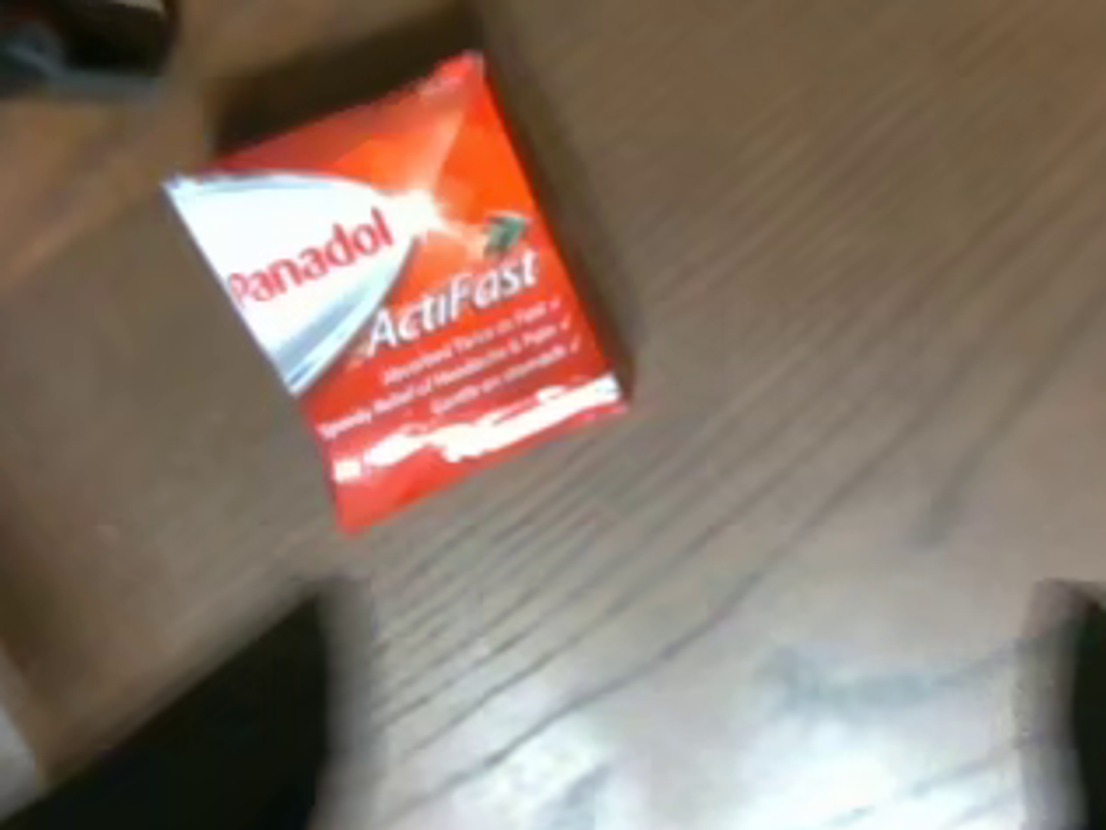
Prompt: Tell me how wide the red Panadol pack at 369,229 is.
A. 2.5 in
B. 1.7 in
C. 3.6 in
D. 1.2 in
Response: A. 2.5 in

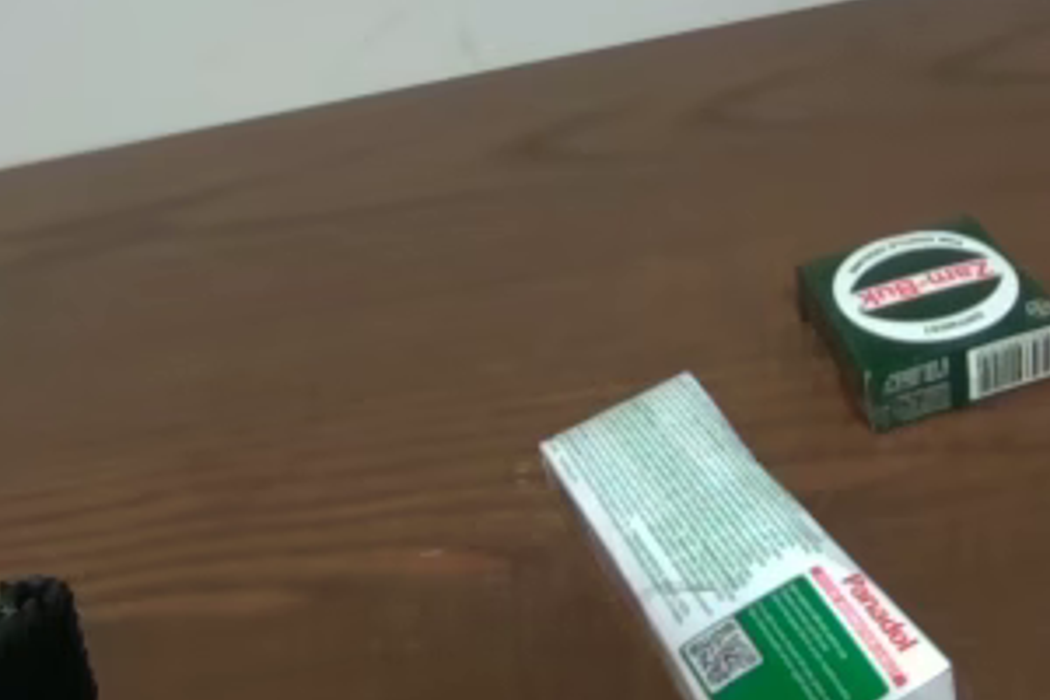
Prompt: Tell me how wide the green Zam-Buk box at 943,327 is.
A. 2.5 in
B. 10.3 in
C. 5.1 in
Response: A. 2.5 in

